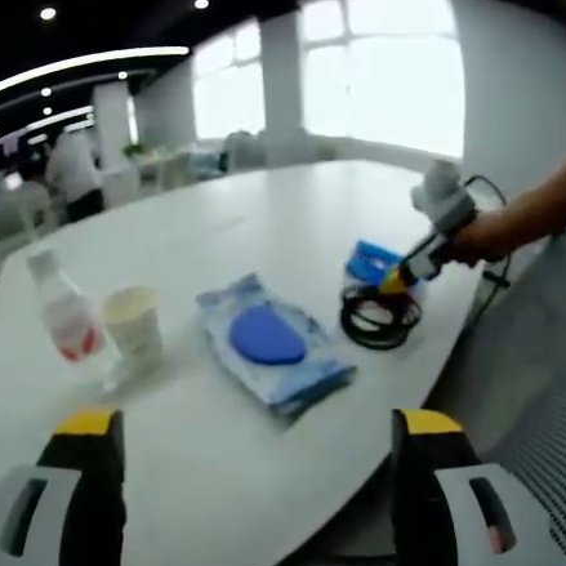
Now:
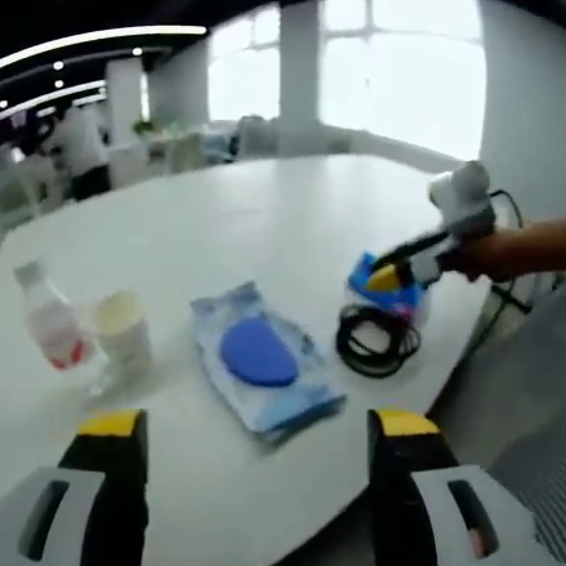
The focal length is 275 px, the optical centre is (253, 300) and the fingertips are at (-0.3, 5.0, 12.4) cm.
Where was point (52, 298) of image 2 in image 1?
[66, 290]
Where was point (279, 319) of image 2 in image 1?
[283, 305]
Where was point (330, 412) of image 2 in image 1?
[342, 383]
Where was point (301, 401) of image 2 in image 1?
[312, 375]
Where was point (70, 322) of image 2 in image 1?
[82, 312]
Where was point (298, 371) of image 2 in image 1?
[306, 349]
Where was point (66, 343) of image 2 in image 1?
[78, 333]
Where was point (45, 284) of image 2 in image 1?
[59, 275]
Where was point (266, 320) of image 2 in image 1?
[270, 307]
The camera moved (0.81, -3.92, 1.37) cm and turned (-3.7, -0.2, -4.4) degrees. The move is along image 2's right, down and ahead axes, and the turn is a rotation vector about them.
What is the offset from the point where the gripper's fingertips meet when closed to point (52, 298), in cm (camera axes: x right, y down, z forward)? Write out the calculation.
In image 1: (66, 290)
Lens distortion: too large to triangulate
Estimated depth ~ 20.0 cm
Right of the camera ~ -18.3 cm
Down from the camera ~ -0.2 cm
Offset = (right, down, depth) - fingertips = (-18.3, -0.2, 20.0) - (-0.3, 5.0, 12.4) = (-18.0, -5.2, 7.6) cm
Would closing now pinch that exact spot? no
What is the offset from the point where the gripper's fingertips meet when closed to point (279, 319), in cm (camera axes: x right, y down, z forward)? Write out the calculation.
In image 1: (283, 305)
Lens distortion: small
Corrected for the turn = (283, 305) rotated by (3.7, 0.2, 4.4) degrees = (284, 290)
Shift in y = 290 - 319 = -29 px
Pixels from centre = 290 - 300 = -10 px
Depth = (focal length * move down - pixels from centre * move ahead) / shift = (275 * (-3.92) - (-10) * 1.37) / (-29) = (-1078 - (-13.7)) / (-29) = -1064.3 / (-29) = 36.7 cm
Right of the camera = (x - centre x) * depth / focal length = (279 - 253) * 36.7 / 275 = 3.5 cm
Down from the camera = (y - centre y) * depth / focal length = (319 - 300) * 36.7 / 275 = 2.5 cm
Offset = (right, down, depth) - fingertips = (3.5, 2.5, 36.7) - (-0.3, 5.0, 12.4) = (3.8, -2.5, 24.3) cm
Would closing now pinch that exact spot? no
